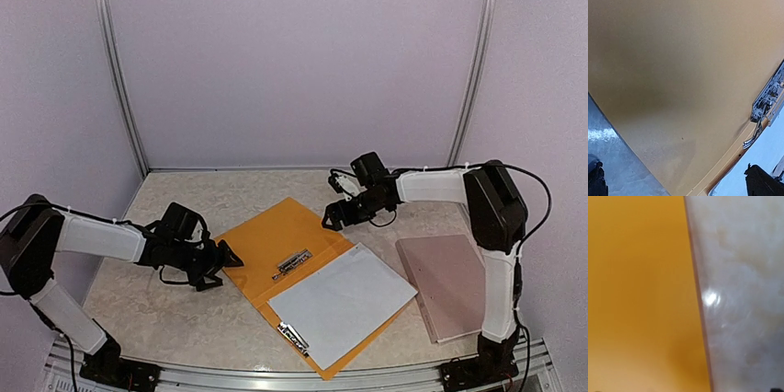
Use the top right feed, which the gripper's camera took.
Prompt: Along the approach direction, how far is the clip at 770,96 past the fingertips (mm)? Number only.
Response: 127

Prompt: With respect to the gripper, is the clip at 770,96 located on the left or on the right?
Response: right

